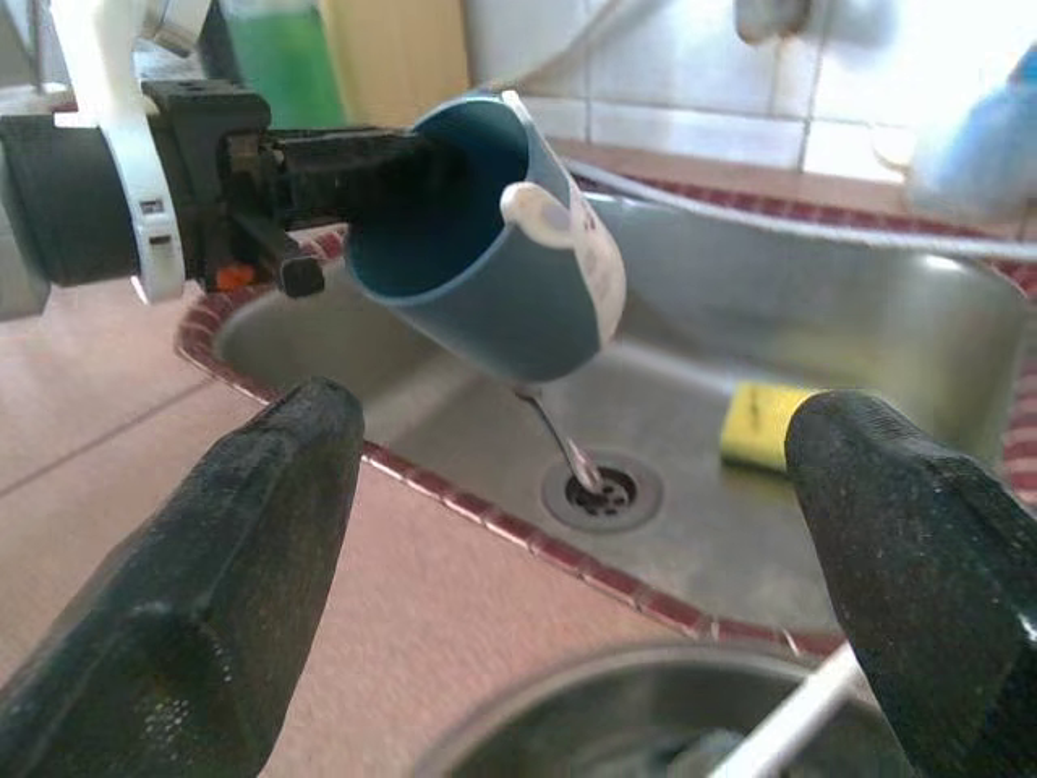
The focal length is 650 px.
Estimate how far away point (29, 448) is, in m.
0.280
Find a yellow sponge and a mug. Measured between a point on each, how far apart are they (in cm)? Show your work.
Yellow sponge: pixel (762, 409), depth ~ 46.6 cm
Mug: pixel (506, 266), depth ~ 20.2 cm
Gap in the image plane ~ 18.7 cm
Depth gap = 46.6 - 20.2 = 26.4 cm
Distance = sqrt(gap in the image plane**2 + depth gap**2) = sqrt(18.7**2 + 26.4**2) = 32.4 cm
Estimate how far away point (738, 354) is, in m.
0.503
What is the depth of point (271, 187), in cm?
20.2
